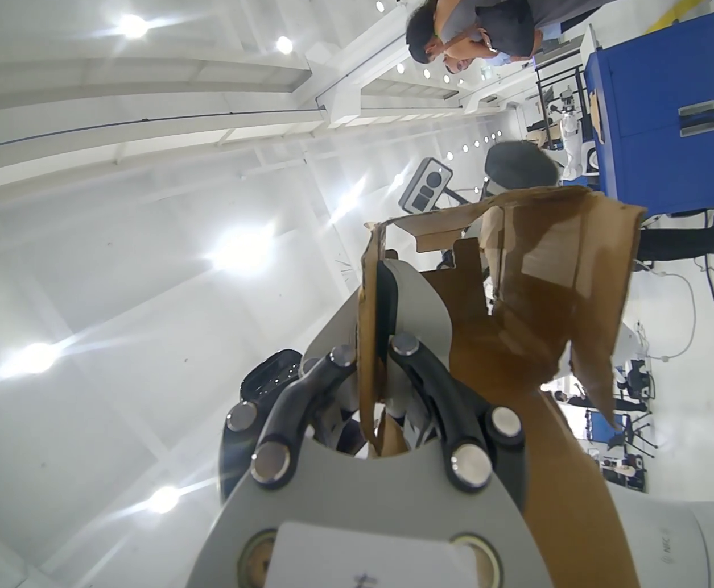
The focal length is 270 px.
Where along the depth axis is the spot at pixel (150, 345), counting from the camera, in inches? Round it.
129 inches
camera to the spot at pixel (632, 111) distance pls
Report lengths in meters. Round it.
0.77 meters
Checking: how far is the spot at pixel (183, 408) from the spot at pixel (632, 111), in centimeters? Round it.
450 centimeters
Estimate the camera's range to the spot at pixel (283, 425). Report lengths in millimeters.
69 millimeters
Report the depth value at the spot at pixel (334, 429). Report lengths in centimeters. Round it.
9 centimeters
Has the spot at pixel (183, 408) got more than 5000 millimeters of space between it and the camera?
no
